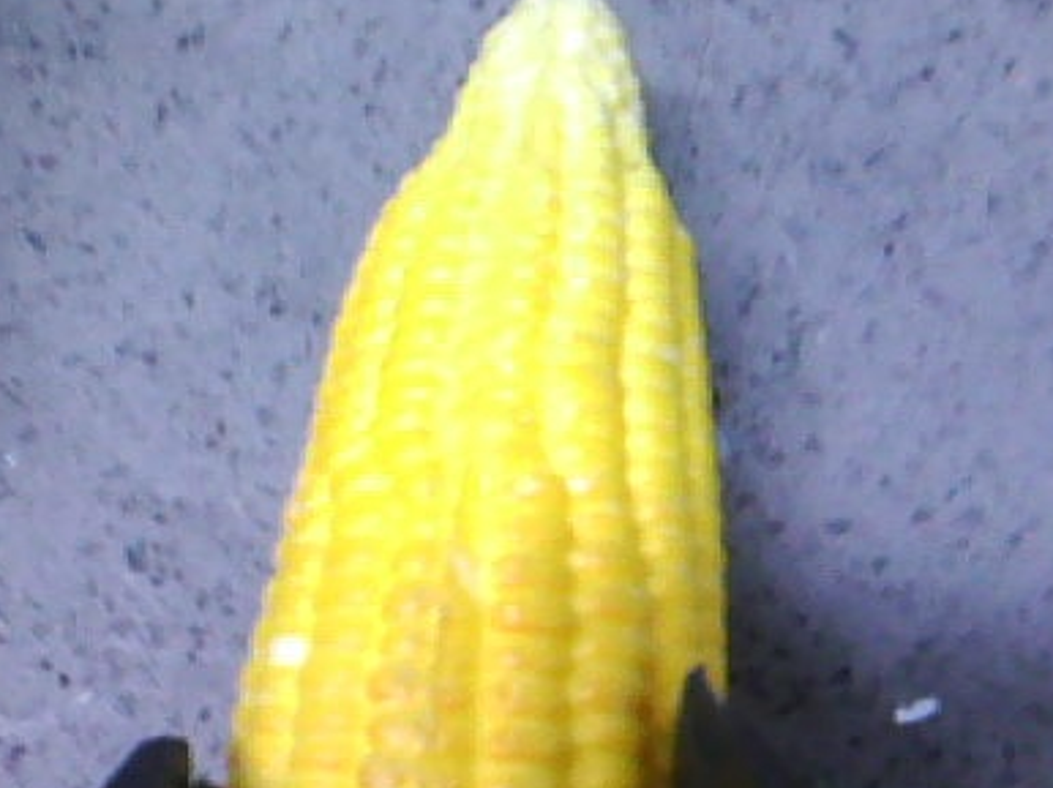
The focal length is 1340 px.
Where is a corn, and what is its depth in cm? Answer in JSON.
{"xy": [495, 598], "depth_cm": 12.1}
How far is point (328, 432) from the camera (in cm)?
14.3
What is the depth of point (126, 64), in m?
0.209
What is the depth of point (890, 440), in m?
0.174
